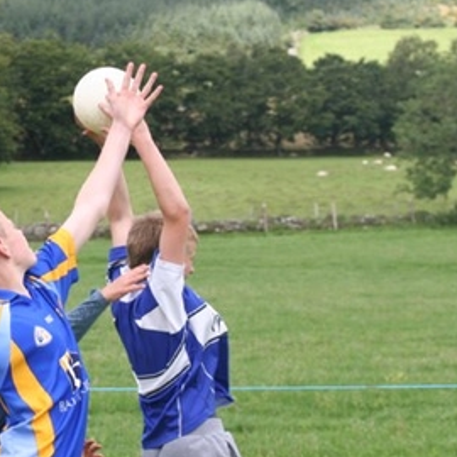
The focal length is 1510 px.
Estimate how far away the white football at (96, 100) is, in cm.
712.9
